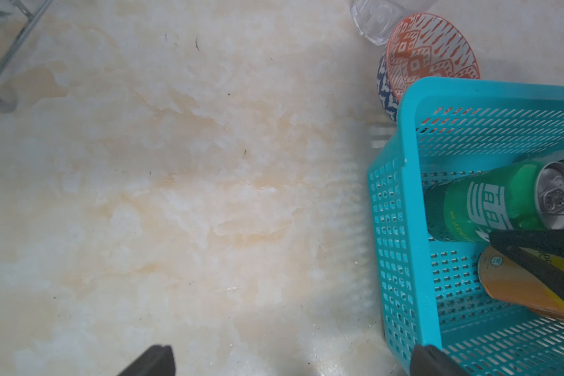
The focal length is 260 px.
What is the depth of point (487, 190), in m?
0.222
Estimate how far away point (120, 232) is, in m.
0.218
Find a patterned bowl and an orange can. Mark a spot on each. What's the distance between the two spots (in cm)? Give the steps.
Patterned bowl: at (428, 50), depth ~ 27.3 cm
Orange can: at (511, 284), depth ~ 27.4 cm
Difference across the image ~ 24.7 cm
Depth difference = 27.4 - 27.3 = 0.1 cm
Straight-line distance = sqrt(difference across the image**2 + depth difference**2) = sqrt(24.7**2 + 0.1**2) = 24.7 cm
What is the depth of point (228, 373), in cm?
23.2
